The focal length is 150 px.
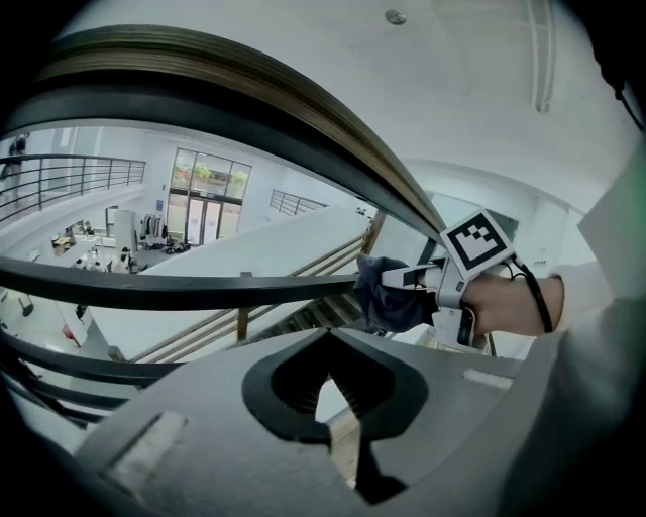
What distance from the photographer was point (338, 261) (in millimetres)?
2447

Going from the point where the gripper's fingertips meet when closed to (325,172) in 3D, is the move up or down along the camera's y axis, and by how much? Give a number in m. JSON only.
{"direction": "up", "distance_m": 0.152}

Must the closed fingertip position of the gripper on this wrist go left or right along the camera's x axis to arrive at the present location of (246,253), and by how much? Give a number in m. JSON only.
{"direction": "left", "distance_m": 0.912}

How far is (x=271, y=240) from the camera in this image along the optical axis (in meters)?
1.708

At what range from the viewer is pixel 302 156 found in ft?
0.456

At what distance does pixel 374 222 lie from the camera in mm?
2585

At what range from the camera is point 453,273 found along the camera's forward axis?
0.510 feet

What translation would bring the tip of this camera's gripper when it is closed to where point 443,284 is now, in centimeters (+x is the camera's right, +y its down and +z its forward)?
(13.7, -1.8, 5.2)

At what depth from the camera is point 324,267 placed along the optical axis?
2314 mm

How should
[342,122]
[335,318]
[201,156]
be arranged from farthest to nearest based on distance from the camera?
1. [201,156]
2. [335,318]
3. [342,122]

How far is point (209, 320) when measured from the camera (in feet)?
5.160

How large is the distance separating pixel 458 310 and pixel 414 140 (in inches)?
115.87

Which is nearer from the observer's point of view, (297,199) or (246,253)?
(246,253)

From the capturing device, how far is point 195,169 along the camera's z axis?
15.566 feet

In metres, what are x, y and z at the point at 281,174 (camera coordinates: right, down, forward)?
(-2.248, -3.996, 6.748)

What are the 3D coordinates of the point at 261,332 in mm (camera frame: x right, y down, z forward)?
(-990, 1164, 2068)

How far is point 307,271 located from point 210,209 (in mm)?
6748

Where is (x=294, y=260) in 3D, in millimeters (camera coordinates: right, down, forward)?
(-439, 52, 1999)

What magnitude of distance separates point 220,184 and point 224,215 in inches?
58.46

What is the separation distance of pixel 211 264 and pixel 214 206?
6503 millimetres

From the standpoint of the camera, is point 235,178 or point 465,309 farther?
point 235,178

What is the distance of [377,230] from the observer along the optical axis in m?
2.606

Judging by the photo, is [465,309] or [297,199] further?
[297,199]

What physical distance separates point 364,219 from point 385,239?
2.319 metres

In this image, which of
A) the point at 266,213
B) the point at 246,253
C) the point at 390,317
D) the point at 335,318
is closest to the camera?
the point at 390,317

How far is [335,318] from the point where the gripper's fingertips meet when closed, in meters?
2.263

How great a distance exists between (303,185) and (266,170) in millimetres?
2992
